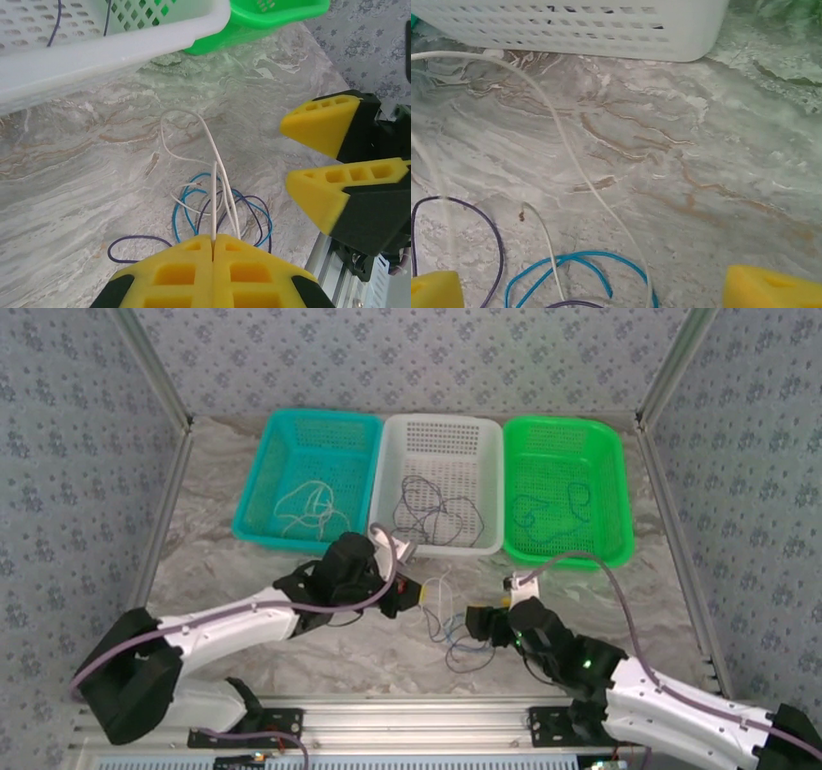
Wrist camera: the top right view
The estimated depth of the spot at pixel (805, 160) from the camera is 17.9 cm.
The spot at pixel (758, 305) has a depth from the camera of 7.9 cm.
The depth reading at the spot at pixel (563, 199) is 20.4 cm.
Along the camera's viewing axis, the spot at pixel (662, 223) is 18.4 cm out.
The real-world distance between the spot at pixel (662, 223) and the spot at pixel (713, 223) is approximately 2.4 cm.
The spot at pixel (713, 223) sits 17.7 cm from the camera.
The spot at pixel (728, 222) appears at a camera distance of 17.6 cm.
